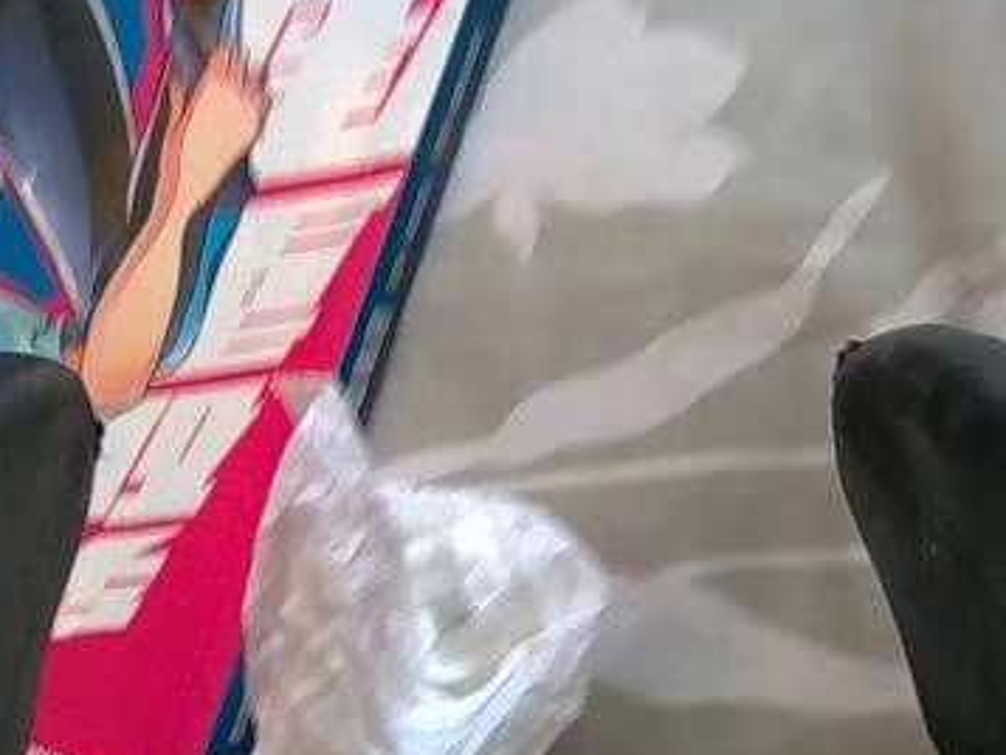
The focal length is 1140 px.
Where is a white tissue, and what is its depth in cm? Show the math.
Pixel: (418, 615)
Edges: (248, 596), (586, 673)
Size in pixels = √((586 − 248)² + (673 − 596)²) = 347 px
True size ≈ 4.6 cm
Distance = focal length × true size / size in pixels = 1140 × 4.6 / 347 = 15.1 cm
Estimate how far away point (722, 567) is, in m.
0.17
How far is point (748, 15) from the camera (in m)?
0.18
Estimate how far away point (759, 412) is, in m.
0.17
